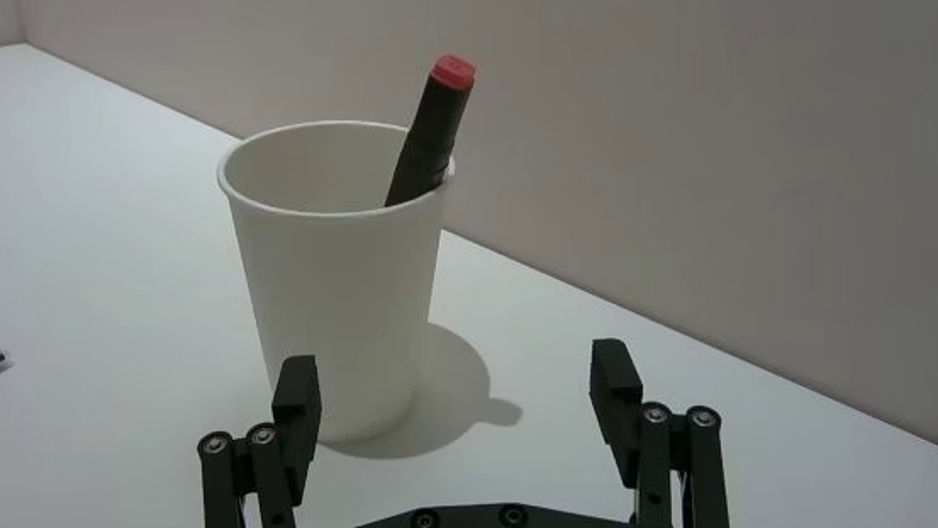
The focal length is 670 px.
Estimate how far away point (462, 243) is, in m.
0.407
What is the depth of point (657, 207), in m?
0.320
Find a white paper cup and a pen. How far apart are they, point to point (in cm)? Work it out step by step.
White paper cup: at (338, 265), depth ≈ 22.4 cm
Pen: at (429, 140), depth ≈ 22.1 cm
Difference across the image ≈ 5.2 cm
Depth difference = 22.4 − 22.1 = 0.3 cm
Total distance = √(difference across the image² + depth difference²) = √(5.2² + 0.3²) = 5.2 cm
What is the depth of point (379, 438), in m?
0.274
